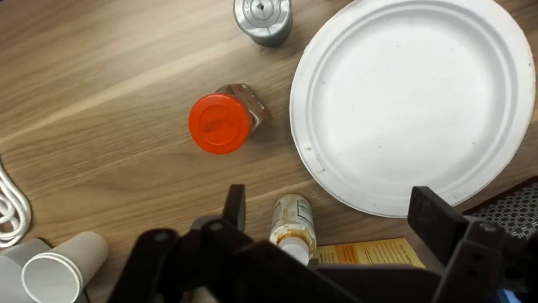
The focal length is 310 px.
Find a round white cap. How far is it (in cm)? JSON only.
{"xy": [292, 244], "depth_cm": 24.4}
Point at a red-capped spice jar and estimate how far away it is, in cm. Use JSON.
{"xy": [230, 112], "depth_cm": 21.4}
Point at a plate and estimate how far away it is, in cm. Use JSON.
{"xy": [412, 99], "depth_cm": 30.2}
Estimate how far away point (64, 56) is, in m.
0.33
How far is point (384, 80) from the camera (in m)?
0.30
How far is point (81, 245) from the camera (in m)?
0.34
